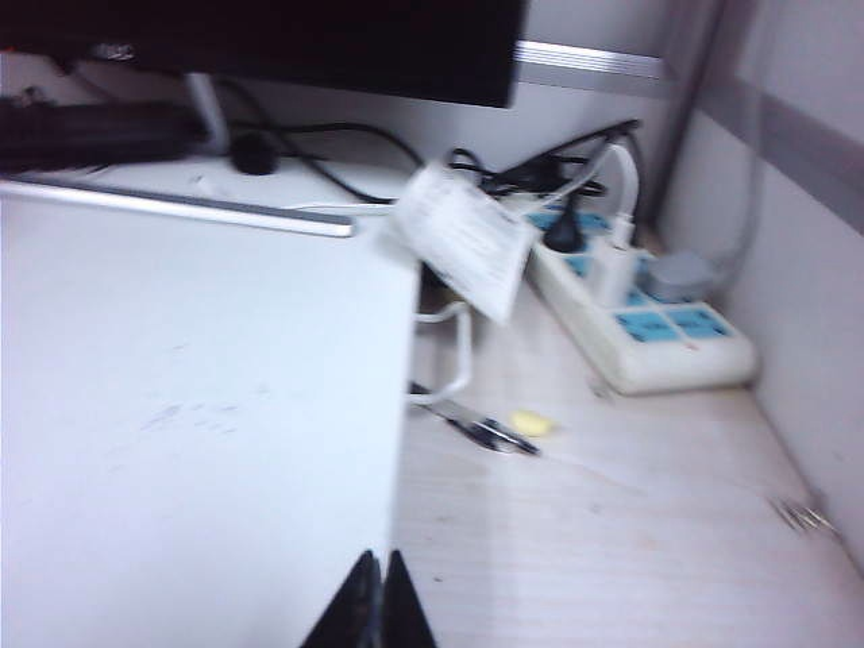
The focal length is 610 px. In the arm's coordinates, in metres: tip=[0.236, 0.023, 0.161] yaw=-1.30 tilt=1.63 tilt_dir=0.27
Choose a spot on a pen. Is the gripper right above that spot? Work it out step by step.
Pen: pixel (473, 427)
Spot straight below the gripper: below the image
Offset right in the image ≈ 0.039 m
Offset up in the image ≈ 0.222 m
Image right, in the arm's axes = (cos(yaw), sin(yaw)) = (cos(-1.30), sin(-1.30)) = (0.267, -0.964)
Image up, in the arm's axes = (-sin(yaw), cos(yaw)) = (0.964, 0.267)
Move = offset right × image right + offset up × image up = 0.039 × (0.267, -0.964) + 0.222 × (0.964, 0.267) = (0.224, 0.022) m
Target = tip + move = (0.236, 0.023) + (0.224, 0.022) = (0.460, 0.045) m
Length of the move = √(0.224² + 0.022²) = 0.225 m
Lined up (within 0.02 m)? 0.225 ≥ 0.02, so no
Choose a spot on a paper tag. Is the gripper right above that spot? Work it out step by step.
Paper tag: pixel (463, 240)
Spot straight below the gripper: below the image
Offset right in the image ≈ 0.027 m
Offset up in the image ≈ 0.347 m
Image right, in the arm's axes = (cos(yaw), sin(yaw)) = (cos(-1.30), sin(-1.30)) = (0.267, -0.964)
Image up, in the arm's axes = (-sin(yaw), cos(yaw)) = (0.964, 0.267)
Move = offset right × image right + offset up × image up = 0.027 × (0.267, -0.964) + 0.347 × (0.964, 0.267) = (0.342, 0.067) m
Target = tip + move = (0.236, 0.023) + (0.342, 0.067) = (0.578, 0.090) m
Length of the move = √(0.342² + 0.067²) = 0.349 m
Lined up (within 0.02 m)? 0.349 ≥ 0.02, so no
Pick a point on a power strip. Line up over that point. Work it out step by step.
Power strip: pixel (635, 303)
Spot straight below the gripper: below the image
Offset right in the image ≈ 0.151 m
Offset up in the image ≈ 0.324 m
Image right, in the arm's axes = (cos(yaw), sin(yaw)) = (cos(-1.30), sin(-1.30)) = (0.267, -0.964)
Image up, in the arm's axes = (-sin(yaw), cos(yaw)) = (0.964, 0.267)
Move = offset right × image right + offset up × image up = 0.151 × (0.267, -0.964) + 0.324 × (0.964, 0.267) = (0.353, -0.059) m
Target = tip + move = (0.236, 0.023) + (0.353, -0.059) = (0.589, -0.036) m
Length of the move = √(0.353² + (-0.059)²) = 0.358 m
Lined up before the move (within 0.02 m)? 0.358 ≥ 0.02, so no
